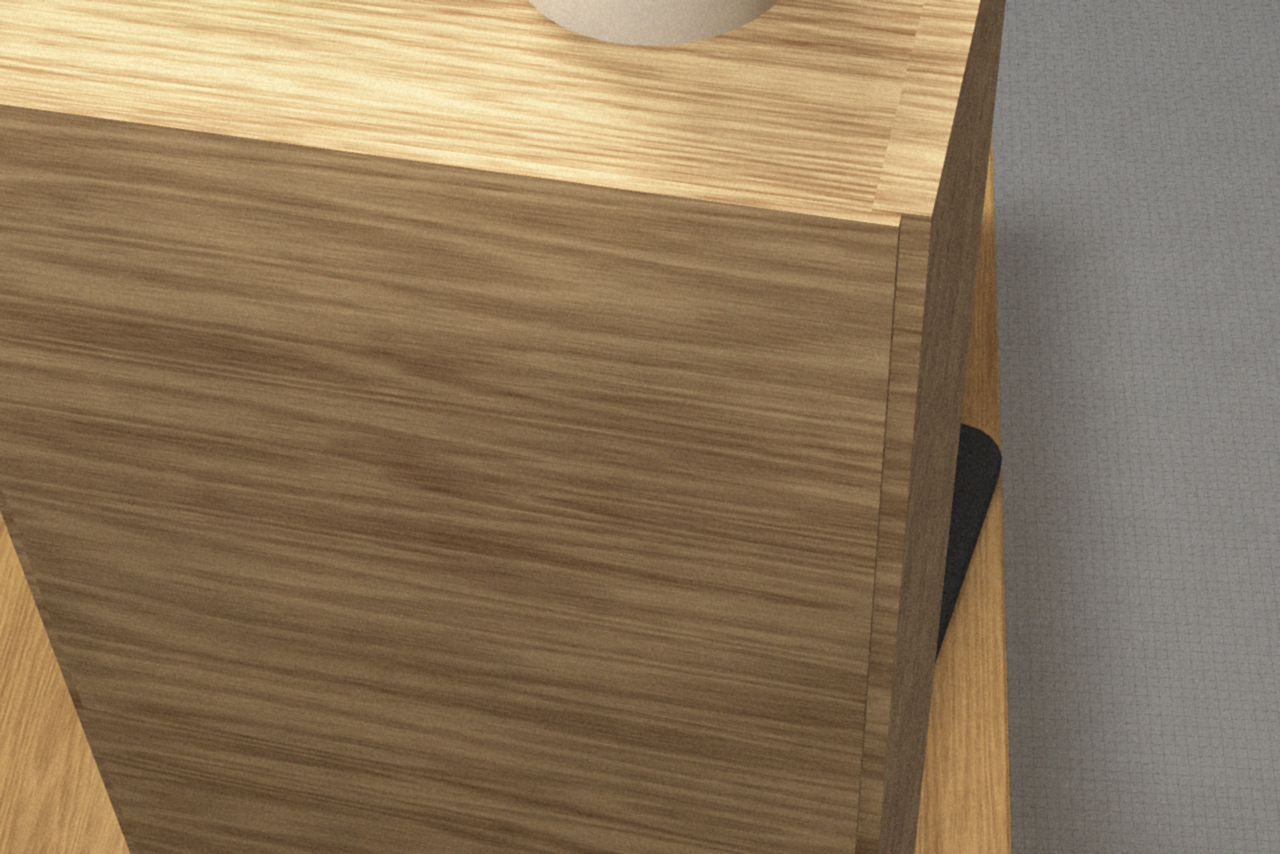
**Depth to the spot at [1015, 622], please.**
2.12 metres.

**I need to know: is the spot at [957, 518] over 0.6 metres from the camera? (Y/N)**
Y.

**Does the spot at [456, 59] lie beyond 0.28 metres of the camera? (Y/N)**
Y.

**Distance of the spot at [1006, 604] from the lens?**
2.14 metres.

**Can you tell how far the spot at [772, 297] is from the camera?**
0.45 metres.

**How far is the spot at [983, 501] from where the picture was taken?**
1.22 metres.

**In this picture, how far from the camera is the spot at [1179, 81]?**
2.64 metres.

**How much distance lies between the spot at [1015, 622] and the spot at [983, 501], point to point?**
0.93 metres.

